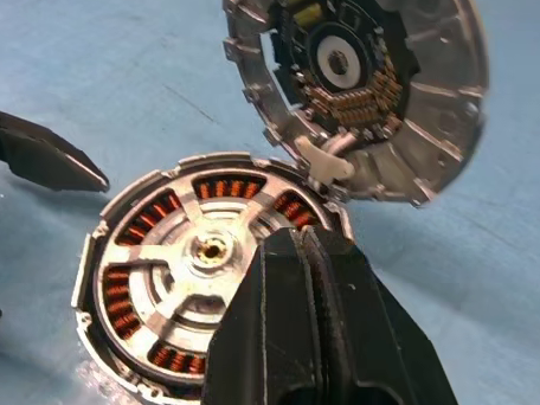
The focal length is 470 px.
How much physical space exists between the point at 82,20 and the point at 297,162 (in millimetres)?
241

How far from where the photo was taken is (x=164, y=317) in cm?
14.7

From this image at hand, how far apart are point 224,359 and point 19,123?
175 mm

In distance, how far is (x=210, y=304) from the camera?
15.0 cm

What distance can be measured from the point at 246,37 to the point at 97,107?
5.44 inches

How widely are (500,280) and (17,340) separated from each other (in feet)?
0.609

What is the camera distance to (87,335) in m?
0.140

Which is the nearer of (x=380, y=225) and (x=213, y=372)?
(x=213, y=372)

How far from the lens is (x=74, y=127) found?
0.253 meters

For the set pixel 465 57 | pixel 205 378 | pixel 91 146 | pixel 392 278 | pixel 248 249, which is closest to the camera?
pixel 205 378

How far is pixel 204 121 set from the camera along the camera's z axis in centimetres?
24.5

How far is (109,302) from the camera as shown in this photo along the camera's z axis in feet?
0.486

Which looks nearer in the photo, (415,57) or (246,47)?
(415,57)

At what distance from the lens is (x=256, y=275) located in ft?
0.262

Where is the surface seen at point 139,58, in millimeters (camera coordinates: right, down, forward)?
(-82, -90, 288)

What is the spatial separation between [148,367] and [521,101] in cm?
21.5

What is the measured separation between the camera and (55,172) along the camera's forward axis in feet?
0.647

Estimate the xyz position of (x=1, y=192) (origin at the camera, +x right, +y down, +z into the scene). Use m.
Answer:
(-0.134, -0.005, 0.226)

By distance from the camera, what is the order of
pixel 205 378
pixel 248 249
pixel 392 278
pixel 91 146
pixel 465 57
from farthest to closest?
1. pixel 91 146
2. pixel 392 278
3. pixel 248 249
4. pixel 465 57
5. pixel 205 378

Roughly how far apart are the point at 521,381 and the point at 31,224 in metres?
0.206

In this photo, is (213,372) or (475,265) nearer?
(213,372)

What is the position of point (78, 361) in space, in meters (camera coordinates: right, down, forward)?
(-0.070, 0.059, 0.170)

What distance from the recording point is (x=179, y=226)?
0.168 meters
